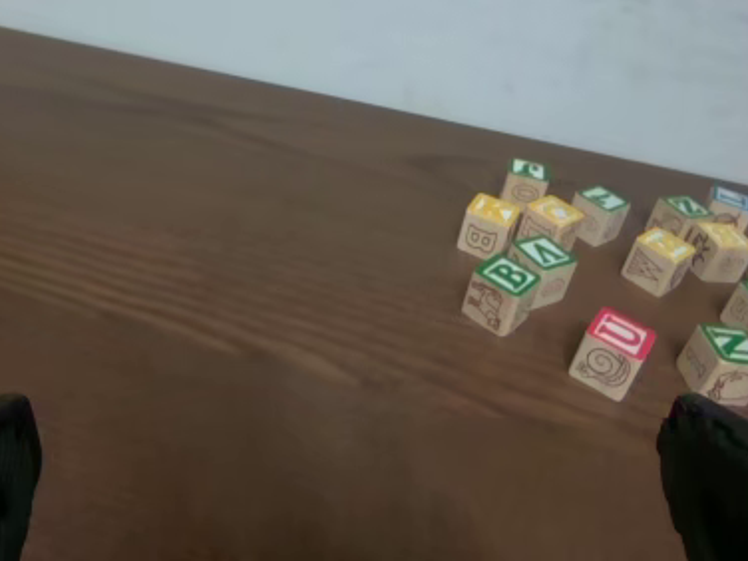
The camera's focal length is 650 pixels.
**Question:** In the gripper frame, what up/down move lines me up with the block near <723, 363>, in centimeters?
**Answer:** Down 14.6 cm

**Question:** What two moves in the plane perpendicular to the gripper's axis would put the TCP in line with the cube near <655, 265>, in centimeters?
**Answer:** Right 19.9 cm and down 14.6 cm

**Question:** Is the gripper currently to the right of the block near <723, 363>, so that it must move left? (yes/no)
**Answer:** No

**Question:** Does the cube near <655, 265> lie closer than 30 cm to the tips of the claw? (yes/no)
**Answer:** No

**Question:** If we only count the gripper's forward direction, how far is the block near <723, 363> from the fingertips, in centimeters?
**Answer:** 18.9 cm

